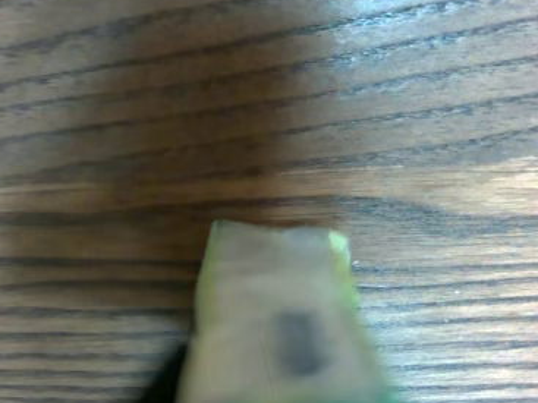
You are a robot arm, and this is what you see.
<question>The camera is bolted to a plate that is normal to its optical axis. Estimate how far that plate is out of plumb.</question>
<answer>71°</answer>
